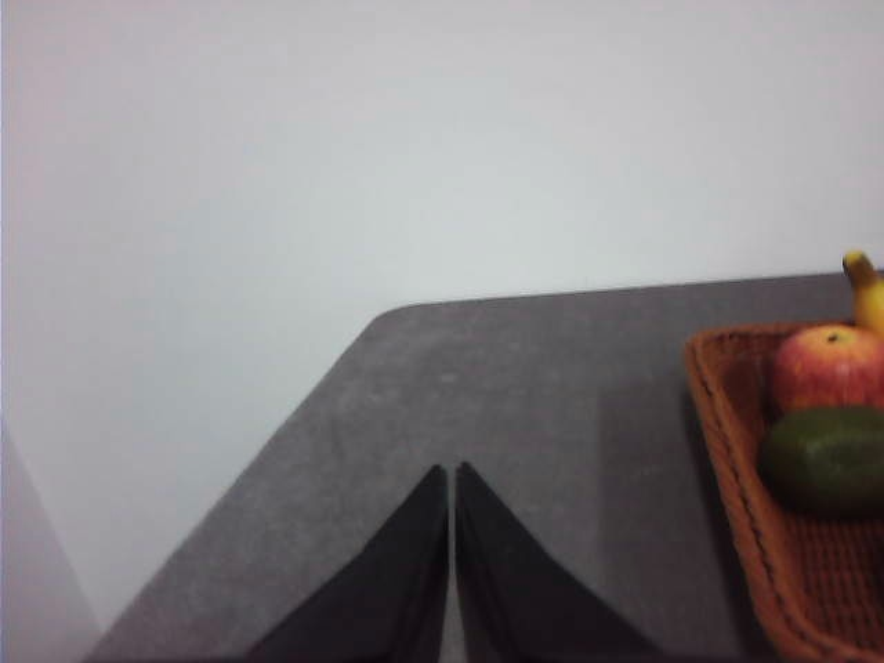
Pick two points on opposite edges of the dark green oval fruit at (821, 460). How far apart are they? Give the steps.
Actual size ≈ 5.5 cm
Edges: (821, 408), (821, 514)
Size in the image = 514 - 408 = 106 px
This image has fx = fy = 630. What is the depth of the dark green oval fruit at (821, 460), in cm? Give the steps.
Depth = focal length * actual size / size in the image = 630 * 5.5 / 106 = 32.7 cm
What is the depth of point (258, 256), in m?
0.796
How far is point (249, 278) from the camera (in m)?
0.808
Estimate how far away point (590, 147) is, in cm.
68.7
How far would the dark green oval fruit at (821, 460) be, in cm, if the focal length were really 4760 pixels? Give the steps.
Depth = focal length * actual size / size in the image = 4760 * 5.5 / 106 = 247.0 cm
